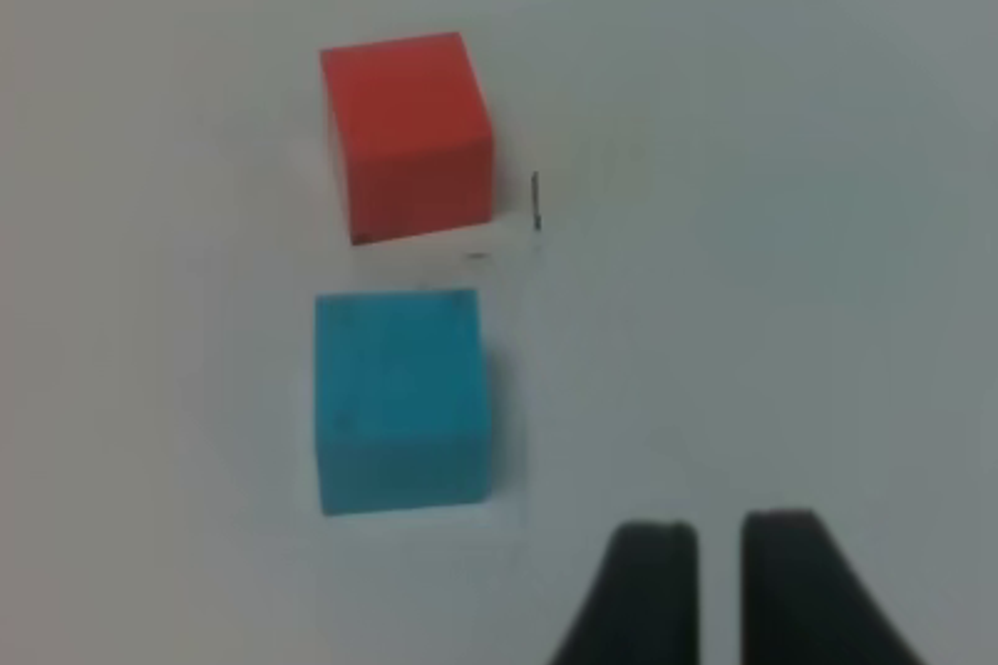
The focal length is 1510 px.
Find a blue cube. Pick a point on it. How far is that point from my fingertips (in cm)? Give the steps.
Where the fingertips would meet: pixel (687, 589), depth ≈ 12.0 cm
Blue cube: pixel (398, 365), depth ≈ 36.3 cm
Forward = object depth - fingertip depth = 36.3 - 12.0 = 24.3 cm
Right of the fingertips ≈ -6.4 cm
Down from the fingertips ≈ 0.7 cm
Distance = sqrt(forward^2 + right^2 + down^2) = sqrt(24.3^2 + (-6.4)^2 + 0.7^2) = 25.1 cm
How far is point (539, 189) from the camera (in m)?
0.448
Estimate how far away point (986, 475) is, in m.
0.408
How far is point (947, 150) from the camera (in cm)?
47.9
